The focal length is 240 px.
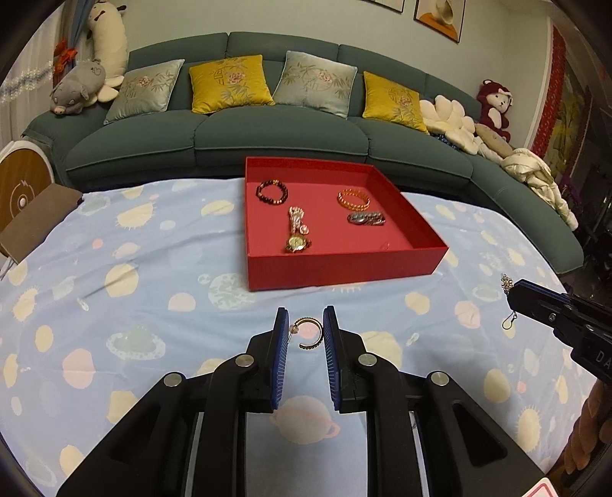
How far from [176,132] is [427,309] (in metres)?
0.963

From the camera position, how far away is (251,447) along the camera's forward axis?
12.7cm

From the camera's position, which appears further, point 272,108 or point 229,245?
point 272,108

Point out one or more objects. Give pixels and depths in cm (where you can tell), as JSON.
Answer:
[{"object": "gold watch", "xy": [297, 243], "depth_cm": 26.6}, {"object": "green sofa", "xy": [268, 142], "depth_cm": 79.2}, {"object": "orange bracelet", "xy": [354, 200]}, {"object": "gold hoop earring", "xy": [308, 333]}, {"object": "brown box", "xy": [34, 222]}, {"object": "dark bead bracelet", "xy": [272, 192]}]

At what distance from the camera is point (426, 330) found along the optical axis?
224 mm

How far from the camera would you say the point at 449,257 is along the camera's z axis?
0.326 meters

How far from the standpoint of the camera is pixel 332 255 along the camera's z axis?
218 millimetres

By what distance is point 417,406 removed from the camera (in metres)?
0.063

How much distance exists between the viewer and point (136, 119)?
75.7cm

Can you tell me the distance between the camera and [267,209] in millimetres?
340

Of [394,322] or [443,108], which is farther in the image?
[443,108]

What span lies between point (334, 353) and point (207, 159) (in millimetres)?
903

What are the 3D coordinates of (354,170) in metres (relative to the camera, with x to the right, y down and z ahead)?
(0.087, -0.162, 0.416)

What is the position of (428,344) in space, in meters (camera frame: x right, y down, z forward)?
(0.126, 0.091, 0.212)

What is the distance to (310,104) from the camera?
1057mm

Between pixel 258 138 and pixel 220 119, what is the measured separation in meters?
0.214

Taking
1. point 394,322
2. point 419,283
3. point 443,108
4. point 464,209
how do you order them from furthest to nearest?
point 443,108, point 464,209, point 419,283, point 394,322

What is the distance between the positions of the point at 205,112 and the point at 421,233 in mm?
1091
